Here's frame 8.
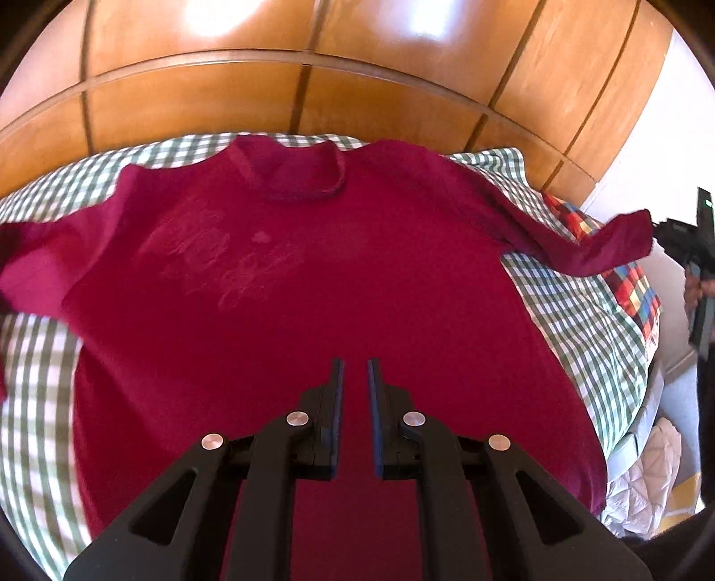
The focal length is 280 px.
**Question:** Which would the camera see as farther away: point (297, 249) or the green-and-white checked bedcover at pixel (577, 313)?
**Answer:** green-and-white checked bedcover at pixel (577, 313)

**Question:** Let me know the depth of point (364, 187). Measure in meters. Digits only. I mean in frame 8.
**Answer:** 0.286

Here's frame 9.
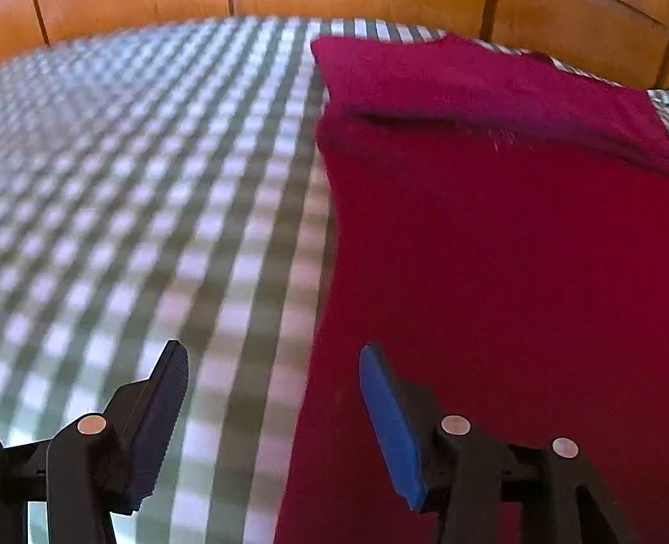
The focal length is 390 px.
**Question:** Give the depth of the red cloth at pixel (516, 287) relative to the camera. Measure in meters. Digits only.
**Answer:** 0.186

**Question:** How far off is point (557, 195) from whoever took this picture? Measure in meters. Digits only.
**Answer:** 0.235

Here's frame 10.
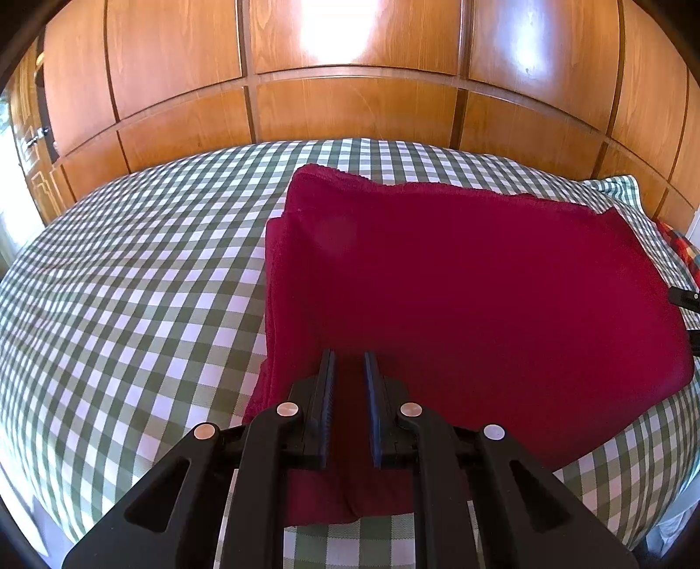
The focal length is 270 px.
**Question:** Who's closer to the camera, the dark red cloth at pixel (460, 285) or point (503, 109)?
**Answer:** dark red cloth at pixel (460, 285)

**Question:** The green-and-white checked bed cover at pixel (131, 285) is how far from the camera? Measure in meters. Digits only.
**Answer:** 0.182

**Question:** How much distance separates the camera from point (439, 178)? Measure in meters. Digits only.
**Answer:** 0.304

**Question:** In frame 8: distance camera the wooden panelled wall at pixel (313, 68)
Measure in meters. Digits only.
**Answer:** 0.311

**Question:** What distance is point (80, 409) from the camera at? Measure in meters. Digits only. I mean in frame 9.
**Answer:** 0.129

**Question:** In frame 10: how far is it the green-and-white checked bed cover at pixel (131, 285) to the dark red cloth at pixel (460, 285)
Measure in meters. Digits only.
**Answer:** 0.267

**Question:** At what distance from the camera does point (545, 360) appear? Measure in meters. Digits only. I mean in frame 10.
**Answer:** 0.126

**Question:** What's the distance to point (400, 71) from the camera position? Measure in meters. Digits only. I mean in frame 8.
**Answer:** 0.339

